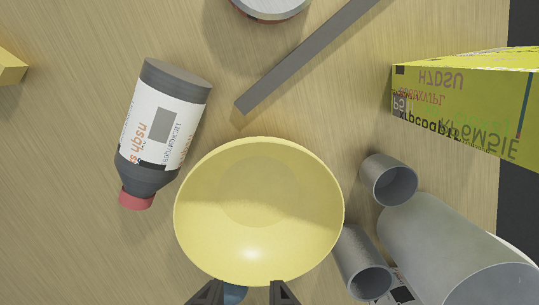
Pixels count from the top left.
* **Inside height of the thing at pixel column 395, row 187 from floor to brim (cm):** 3.4 cm
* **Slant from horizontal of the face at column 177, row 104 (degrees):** 22°
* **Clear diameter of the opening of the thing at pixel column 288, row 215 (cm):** 15.3 cm
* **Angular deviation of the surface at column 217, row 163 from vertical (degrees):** 49°
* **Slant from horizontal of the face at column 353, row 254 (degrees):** 90°
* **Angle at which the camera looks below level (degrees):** 69°
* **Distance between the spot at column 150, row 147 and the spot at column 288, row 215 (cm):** 16.6 cm
